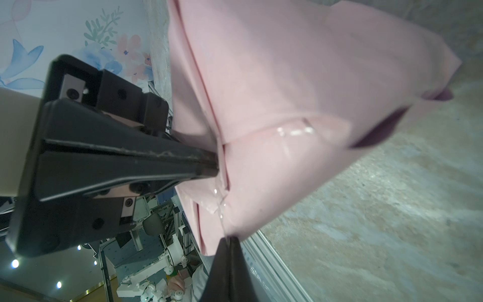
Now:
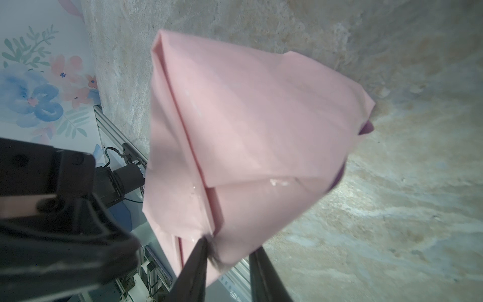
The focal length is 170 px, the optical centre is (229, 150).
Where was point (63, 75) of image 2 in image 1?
[125, 52]
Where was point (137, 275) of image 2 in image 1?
[175, 235]
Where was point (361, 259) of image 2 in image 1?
[405, 267]
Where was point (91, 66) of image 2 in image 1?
[147, 44]
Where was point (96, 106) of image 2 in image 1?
[150, 82]
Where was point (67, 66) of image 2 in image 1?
[129, 44]
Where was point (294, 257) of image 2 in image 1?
[320, 247]
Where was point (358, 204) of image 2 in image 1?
[412, 199]
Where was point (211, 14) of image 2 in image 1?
out of view
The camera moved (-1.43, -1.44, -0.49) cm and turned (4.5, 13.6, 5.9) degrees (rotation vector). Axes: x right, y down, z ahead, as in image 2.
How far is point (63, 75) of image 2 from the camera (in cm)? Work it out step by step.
Match in image 1: (125, 52)
Lens distortion: small, but non-square pixels can throw off triangulation
Estimated depth ≈ 47.5 cm
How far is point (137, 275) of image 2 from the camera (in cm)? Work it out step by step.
Match in image 1: (175, 235)
Lens distortion: small, but non-square pixels can throw off triangulation
Estimated depth ≈ 87.6 cm
